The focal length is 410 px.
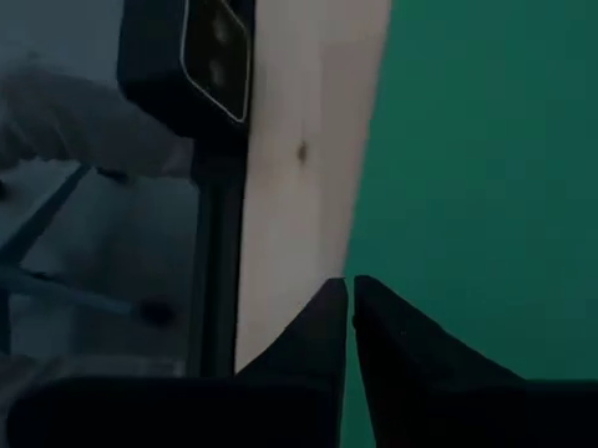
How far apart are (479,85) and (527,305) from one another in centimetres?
8.0

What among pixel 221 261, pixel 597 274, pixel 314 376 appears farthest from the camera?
pixel 221 261

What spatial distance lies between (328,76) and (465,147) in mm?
61

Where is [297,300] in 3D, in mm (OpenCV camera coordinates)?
(-1, 28, 150)

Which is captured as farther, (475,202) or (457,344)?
(475,202)

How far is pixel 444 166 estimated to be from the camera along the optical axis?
5.69 inches

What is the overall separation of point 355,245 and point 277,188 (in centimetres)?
3.9

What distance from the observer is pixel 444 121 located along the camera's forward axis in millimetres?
148

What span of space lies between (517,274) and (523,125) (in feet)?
0.173

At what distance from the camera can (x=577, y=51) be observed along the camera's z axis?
14.0 centimetres

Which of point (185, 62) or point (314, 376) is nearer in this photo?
point (314, 376)

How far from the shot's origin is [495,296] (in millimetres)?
131

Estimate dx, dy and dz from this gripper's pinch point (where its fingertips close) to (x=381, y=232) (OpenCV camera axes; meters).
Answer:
(0.017, -0.016, 0.037)

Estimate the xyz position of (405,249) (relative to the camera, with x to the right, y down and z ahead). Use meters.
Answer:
(0.038, 0.009, 0.142)

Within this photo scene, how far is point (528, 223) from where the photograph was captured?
0.437ft

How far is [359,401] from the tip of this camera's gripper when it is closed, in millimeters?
45

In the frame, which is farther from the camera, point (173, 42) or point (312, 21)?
point (312, 21)

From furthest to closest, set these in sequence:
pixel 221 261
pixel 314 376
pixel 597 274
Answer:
1. pixel 221 261
2. pixel 597 274
3. pixel 314 376

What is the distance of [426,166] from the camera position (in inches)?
5.75

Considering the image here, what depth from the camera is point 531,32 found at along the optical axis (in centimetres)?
14.6

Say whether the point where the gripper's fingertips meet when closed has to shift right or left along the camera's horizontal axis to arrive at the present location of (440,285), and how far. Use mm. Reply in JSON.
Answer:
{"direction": "right", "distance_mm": 35}

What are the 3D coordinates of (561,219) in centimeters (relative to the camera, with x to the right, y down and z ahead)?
(8.7, -0.1, 13.1)

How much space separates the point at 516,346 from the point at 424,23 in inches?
4.87

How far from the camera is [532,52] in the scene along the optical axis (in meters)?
0.144

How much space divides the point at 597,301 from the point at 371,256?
0.235 feet

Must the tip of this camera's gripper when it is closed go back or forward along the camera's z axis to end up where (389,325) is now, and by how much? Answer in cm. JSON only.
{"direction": "back", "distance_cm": 3.4}

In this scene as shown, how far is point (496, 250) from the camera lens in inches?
5.28
